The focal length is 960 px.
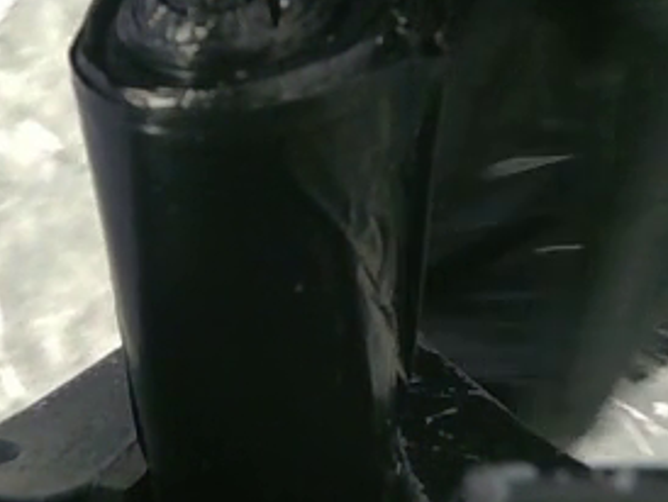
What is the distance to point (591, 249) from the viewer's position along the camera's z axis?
0.476 feet

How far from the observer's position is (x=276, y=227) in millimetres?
70

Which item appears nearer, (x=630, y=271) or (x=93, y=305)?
(x=630, y=271)

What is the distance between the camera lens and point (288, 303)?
73 millimetres

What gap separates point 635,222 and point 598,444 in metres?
0.364

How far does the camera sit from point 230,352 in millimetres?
75

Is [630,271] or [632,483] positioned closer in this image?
[632,483]

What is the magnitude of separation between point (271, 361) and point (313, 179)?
0.016m

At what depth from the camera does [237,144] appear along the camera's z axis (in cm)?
6.6

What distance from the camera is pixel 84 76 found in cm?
6.9

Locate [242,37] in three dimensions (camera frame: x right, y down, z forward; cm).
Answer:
(-0.7, -1.5, 6.8)

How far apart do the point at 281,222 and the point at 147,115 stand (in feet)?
0.040

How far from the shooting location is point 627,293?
149 millimetres

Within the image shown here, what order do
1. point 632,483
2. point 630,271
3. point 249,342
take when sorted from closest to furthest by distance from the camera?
point 632,483 → point 249,342 → point 630,271

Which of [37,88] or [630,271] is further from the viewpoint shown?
[37,88]

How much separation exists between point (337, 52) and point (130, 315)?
0.088ft

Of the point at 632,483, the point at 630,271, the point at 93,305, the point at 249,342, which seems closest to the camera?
the point at 632,483

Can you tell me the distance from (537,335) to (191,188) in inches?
3.87

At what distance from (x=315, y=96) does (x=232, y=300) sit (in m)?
0.017

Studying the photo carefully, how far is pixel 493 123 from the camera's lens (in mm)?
137

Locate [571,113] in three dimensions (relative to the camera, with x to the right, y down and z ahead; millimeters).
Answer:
(35, -20, 138)

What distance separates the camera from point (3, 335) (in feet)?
1.819

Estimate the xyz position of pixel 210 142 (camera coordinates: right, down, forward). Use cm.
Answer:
(-0.8, -0.8, 6.5)
